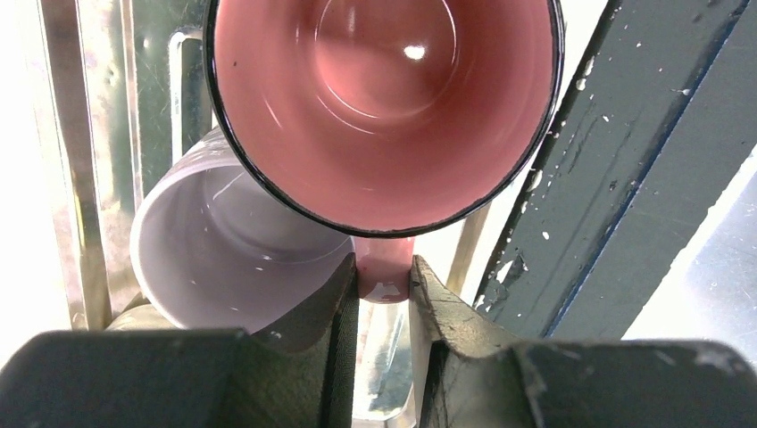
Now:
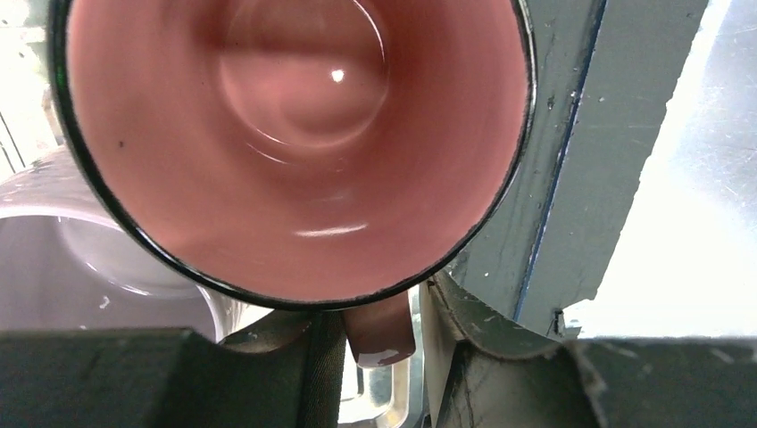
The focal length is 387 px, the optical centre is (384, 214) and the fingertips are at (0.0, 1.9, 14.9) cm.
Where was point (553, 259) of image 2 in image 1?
[580, 316]
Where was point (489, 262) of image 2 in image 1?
[525, 305]
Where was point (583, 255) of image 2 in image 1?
[607, 318]
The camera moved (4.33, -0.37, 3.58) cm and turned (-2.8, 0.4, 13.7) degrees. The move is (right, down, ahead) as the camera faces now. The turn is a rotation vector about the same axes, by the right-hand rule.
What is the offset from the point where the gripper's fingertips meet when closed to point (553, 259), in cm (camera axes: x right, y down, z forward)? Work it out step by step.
In image 1: (580, 316)
Lens distortion: small
With the camera's turn undone = (580, 316) rotated by (2.8, -0.4, -13.7) degrees = (591, 248)
Disparity in x = 591 - 553 = 38 px
Pixels from centre = 591 - 384 = 207 px
Depth = (focal length * move right - pixels from centre * move ahead) / disparity = (387 * 4.33 - 207 * 3.58) / 38 = (1675.71 - 741.06) / 38 = 934.65 / 38 = 24.6 cm
Right of the camera = (x - centre x) * depth / focal length = (553 - 384) * 24.6 / 387 = 10.7 cm
Down from the camera = (y - centre y) * depth / focal length = (259 - 214) * 24.6 / 387 = 2.9 cm
Offset = (right, down, depth) - fingertips = (10.7, 2.9, 24.6) - (0.0, 1.9, 14.9) = (10.7, 1.0, 9.7) cm
Would the fingertips close on that exact spot? no
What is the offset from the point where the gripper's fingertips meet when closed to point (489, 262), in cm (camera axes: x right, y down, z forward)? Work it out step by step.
In image 1: (525, 305)
Lens distortion: small
With the camera's turn undone = (525, 305) rotated by (2.8, -0.4, -13.7) degrees = (536, 250)
Disparity in x = 536 - 489 = 47 px
Pixels from centre = 536 - 384 = 152 px
Depth = (focal length * move right - pixels from centre * move ahead) / disparity = (387 * 4.33 - 152 * 3.58) / 47 = (1675.71 - 544.16) / 47 = 1131.55 / 47 = 24.1 cm
Right of the camera = (x - centre x) * depth / focal length = (489 - 384) * 24.1 / 387 = 6.5 cm
Down from the camera = (y - centre y) * depth / focal length = (262 - 214) * 24.1 / 387 = 3.0 cm
Offset = (right, down, depth) - fingertips = (6.5, 3.0, 24.1) - (0.0, 1.9, 14.9) = (6.5, 1.1, 9.2) cm
Would the fingertips close on that exact spot? no
